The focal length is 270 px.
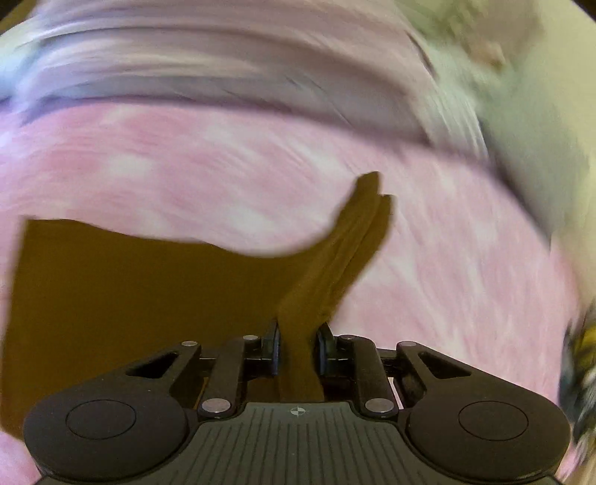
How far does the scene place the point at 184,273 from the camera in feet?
0.759

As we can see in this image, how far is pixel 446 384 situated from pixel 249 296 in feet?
0.617

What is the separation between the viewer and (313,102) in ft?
1.396

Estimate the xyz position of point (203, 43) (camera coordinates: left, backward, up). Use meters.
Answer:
(0.141, -0.325, 0.342)

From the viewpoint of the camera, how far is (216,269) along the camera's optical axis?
0.241 meters

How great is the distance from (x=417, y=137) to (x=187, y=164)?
433 mm

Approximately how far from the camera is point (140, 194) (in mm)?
303

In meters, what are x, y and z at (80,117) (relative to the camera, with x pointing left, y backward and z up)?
(0.369, -0.332, 0.248)

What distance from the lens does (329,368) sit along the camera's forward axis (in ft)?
0.310

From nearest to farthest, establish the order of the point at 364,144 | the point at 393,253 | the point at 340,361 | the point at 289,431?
the point at 289,431 → the point at 340,361 → the point at 393,253 → the point at 364,144

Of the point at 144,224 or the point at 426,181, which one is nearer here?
the point at 144,224

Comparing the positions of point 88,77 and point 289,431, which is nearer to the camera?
point 289,431

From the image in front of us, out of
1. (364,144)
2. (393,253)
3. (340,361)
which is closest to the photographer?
(340,361)

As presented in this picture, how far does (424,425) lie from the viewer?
48 mm

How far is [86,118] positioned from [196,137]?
0.729ft

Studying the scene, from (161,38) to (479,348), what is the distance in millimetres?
695

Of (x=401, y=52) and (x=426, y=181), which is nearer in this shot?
(x=401, y=52)

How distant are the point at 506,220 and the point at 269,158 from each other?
562 millimetres

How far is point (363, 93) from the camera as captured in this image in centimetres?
40.4

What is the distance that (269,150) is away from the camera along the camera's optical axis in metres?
0.392

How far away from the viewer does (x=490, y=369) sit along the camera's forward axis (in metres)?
0.318

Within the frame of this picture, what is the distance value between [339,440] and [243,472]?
0.020 metres

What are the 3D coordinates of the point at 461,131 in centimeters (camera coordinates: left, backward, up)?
(-36.2, -46.6, 27.4)
